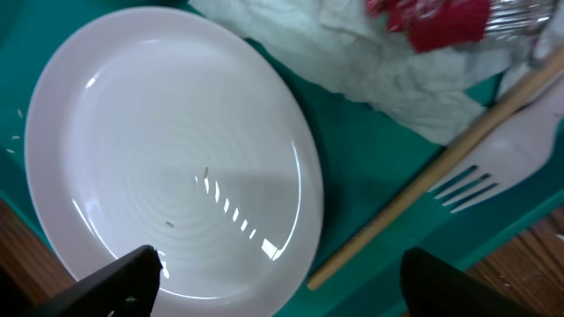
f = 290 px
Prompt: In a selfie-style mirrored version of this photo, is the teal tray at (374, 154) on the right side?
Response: no

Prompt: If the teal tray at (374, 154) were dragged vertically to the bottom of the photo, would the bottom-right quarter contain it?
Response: yes

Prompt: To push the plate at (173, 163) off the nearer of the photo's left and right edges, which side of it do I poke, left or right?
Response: right

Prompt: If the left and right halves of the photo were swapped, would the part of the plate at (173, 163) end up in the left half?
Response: no

